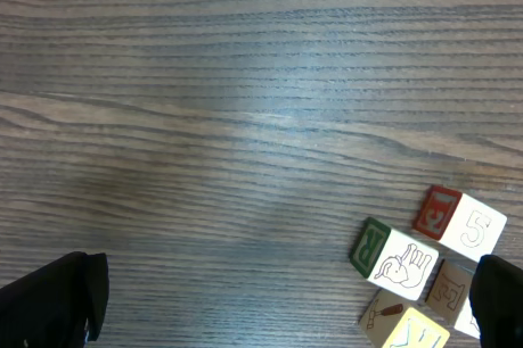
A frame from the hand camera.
Q: How far is the elephant cube @ (392, 258) beyond where the jaws currently end, along the gripper axis in mm?
A: 74 mm in the pointing direction.
Q: Exercise: find the lateral displacement from the fingertips to the elephant cube @ (392, 258). Give it in mm.
A: Around 60 mm to the right.
